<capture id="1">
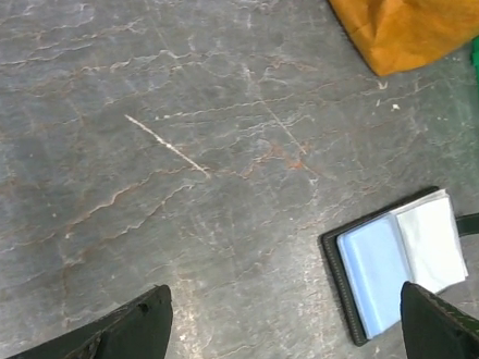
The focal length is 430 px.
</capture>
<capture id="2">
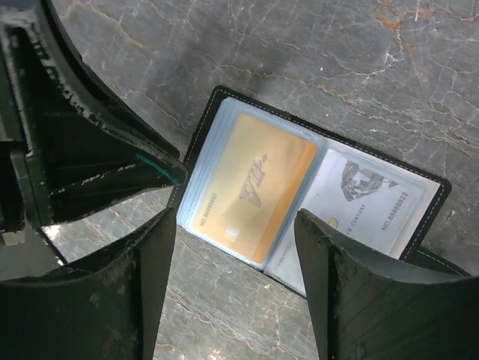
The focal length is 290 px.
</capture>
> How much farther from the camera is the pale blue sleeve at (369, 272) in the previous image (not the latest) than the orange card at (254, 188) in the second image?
18.8 cm.
